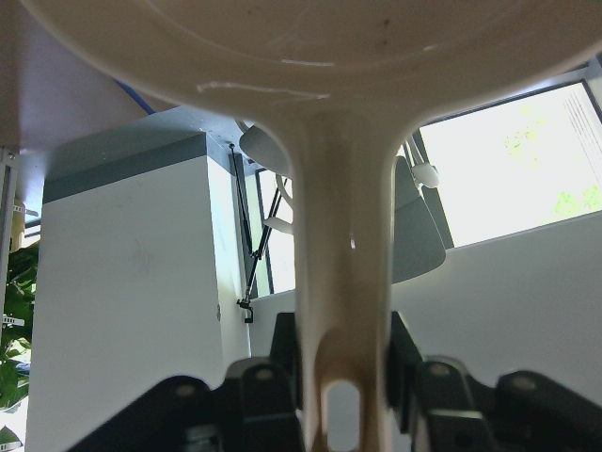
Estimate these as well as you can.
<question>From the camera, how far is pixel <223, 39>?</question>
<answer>17.9cm</answer>
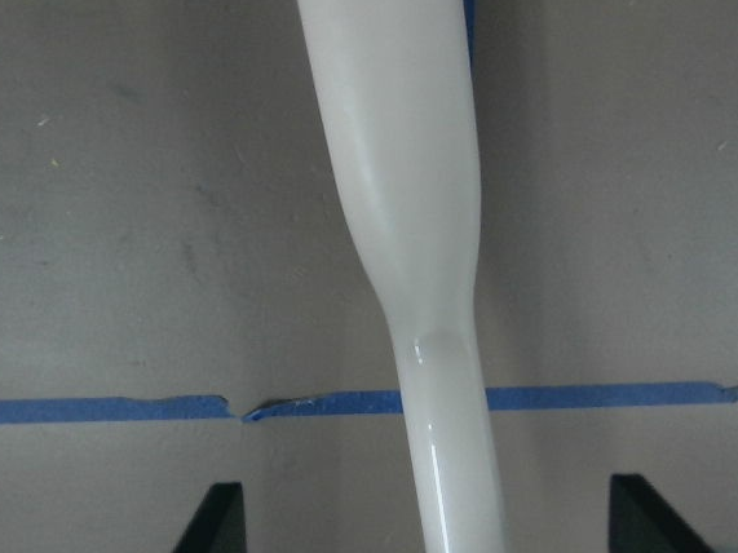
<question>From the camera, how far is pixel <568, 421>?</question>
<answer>23.3cm</answer>
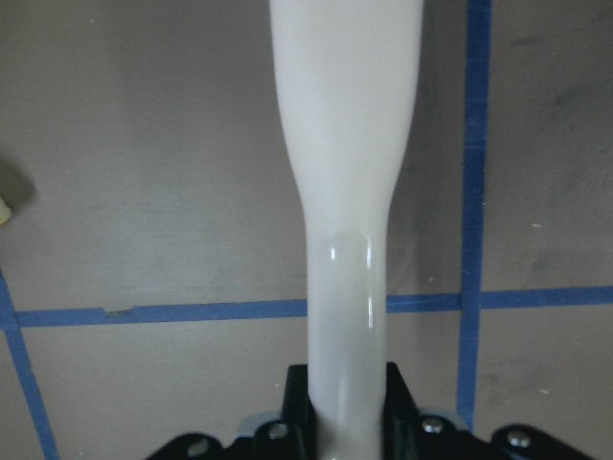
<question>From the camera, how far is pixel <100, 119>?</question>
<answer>20.2cm</answer>
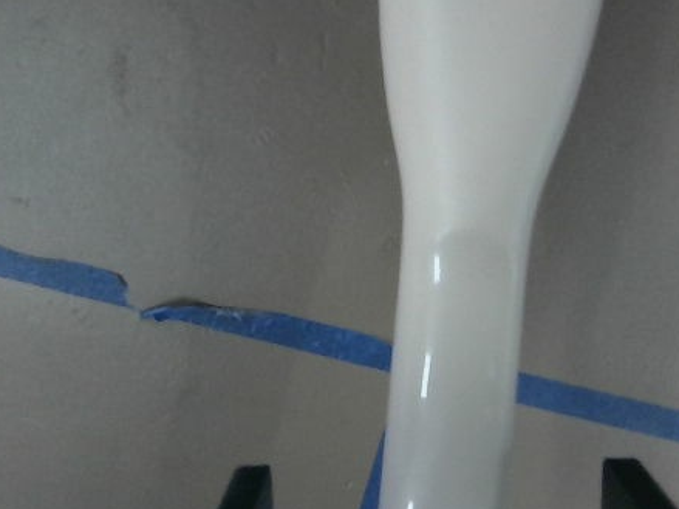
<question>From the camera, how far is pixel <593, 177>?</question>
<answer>17.4cm</answer>
